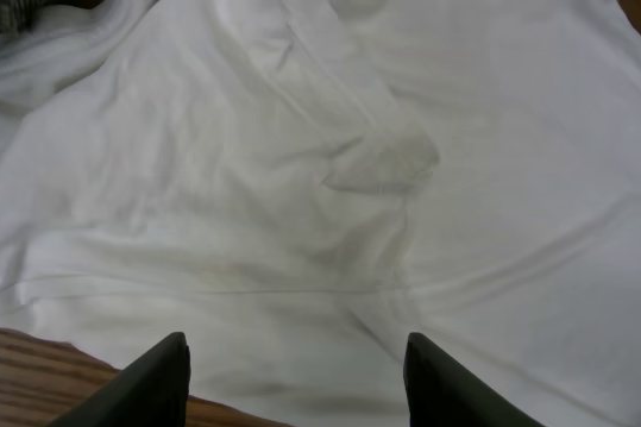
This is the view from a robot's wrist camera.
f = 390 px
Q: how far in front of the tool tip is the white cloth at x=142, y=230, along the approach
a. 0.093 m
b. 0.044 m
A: a
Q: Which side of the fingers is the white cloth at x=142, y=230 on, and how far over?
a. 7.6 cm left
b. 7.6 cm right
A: a
